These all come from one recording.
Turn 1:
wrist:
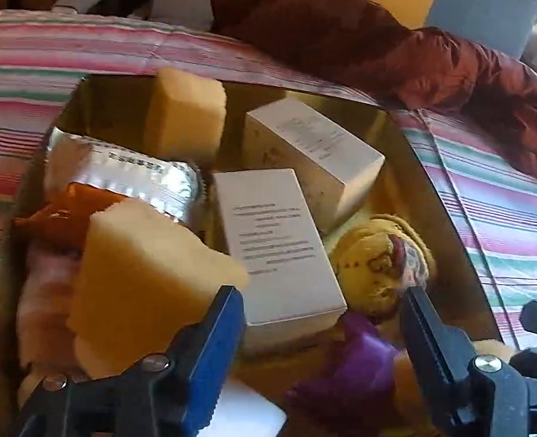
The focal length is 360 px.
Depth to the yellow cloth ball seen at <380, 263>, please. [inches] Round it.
Judging by eye, the yellow cloth ball seen at <380, 263> is 7 in from the camera.
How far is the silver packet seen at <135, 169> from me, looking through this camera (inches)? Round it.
Looking through the camera, the silver packet seen at <135, 169> is about 7 in away.
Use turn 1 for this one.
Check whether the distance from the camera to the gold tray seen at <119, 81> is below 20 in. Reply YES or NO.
YES.
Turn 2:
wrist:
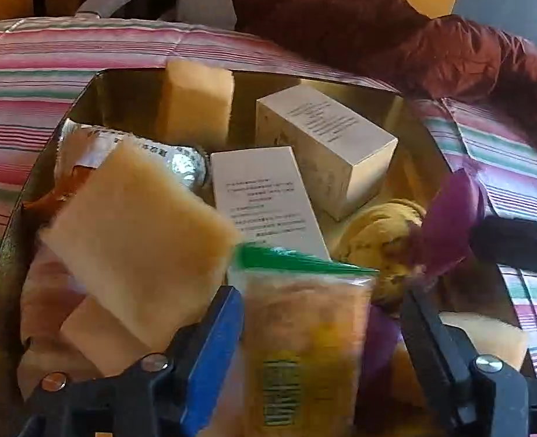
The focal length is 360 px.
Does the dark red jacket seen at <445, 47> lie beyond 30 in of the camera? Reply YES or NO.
NO.
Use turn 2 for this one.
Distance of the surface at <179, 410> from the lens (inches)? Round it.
The estimated depth of the surface at <179, 410> from the camera is 3 in.
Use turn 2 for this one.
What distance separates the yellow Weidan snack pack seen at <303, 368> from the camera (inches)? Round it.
The yellow Weidan snack pack seen at <303, 368> is at a depth of 5 in.
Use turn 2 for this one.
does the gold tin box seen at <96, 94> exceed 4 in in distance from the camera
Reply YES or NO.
YES.
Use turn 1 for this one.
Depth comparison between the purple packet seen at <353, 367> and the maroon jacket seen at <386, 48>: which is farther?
Measured from the camera, the farther of the purple packet seen at <353, 367> and the maroon jacket seen at <386, 48> is the maroon jacket.
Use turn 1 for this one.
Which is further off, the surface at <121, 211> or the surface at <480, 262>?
Measured from the camera, the farther of the surface at <121, 211> and the surface at <480, 262> is the surface at <480, 262>.
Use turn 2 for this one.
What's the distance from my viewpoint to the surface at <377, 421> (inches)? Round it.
In camera coordinates, the surface at <377, 421> has a depth of 6 in.
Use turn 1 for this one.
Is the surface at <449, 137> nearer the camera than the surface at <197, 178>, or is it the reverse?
The nearer to the camera, of the surface at <449, 137> and the surface at <197, 178>, is the surface at <197, 178>.
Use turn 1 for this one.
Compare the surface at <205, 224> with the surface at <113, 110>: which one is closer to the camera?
From the camera's viewpoint, the closer of the surface at <205, 224> and the surface at <113, 110> is the surface at <205, 224>.
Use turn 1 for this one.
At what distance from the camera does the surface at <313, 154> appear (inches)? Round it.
The camera depth at the surface at <313, 154> is 9 in.
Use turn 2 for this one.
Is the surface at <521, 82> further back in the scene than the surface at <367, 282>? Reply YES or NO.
YES.
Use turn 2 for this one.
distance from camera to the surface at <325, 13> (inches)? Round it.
Along the camera's viewing axis, the surface at <325, 13> is 15 in out.
